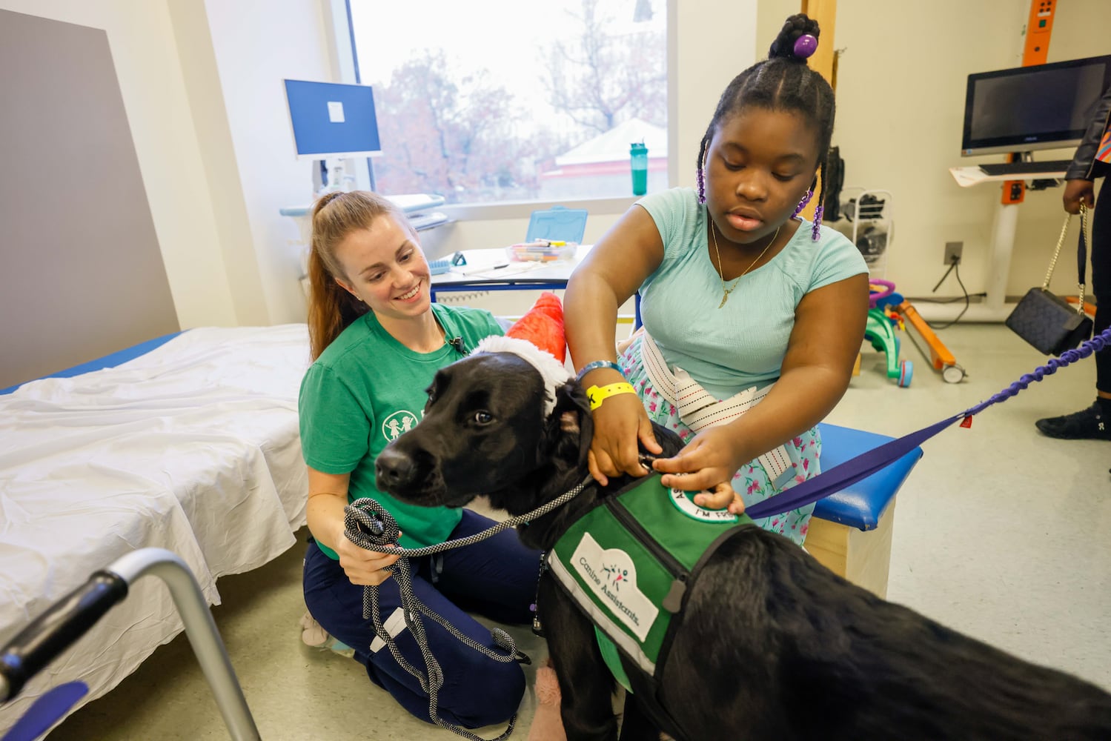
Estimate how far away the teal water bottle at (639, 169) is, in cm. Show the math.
Endpoints: (638, 142), (638, 196)
Physical size: about 31.9 cm
Size in pixels = 196 - 142 = 54 px
Focal length: about 600 px
Distance = focal length * physical size / size in pixels = 600 * 31.9 / 54 = 354.4 cm
